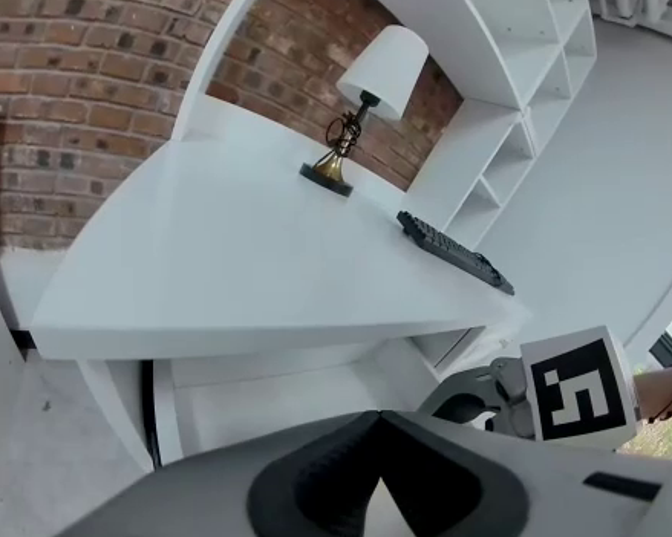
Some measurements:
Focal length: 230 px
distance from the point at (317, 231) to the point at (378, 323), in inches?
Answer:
4.9 inches
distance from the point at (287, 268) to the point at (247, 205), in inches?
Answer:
3.8 inches
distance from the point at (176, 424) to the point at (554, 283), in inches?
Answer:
48.5 inches
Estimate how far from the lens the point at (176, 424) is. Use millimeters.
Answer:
130 millimeters
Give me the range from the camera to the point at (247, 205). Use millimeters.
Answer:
202 millimeters
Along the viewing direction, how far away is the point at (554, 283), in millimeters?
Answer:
746 millimeters
